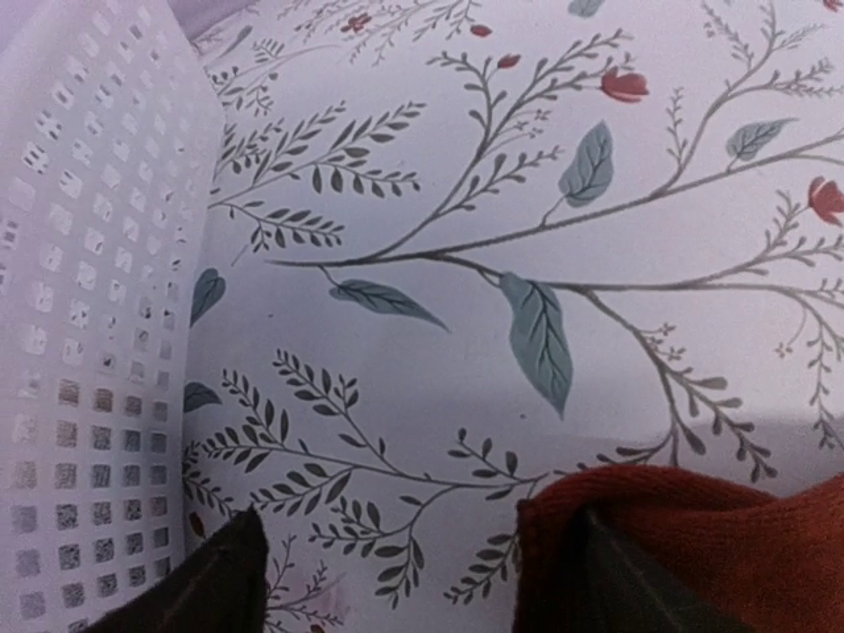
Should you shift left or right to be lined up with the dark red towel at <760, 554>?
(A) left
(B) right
B
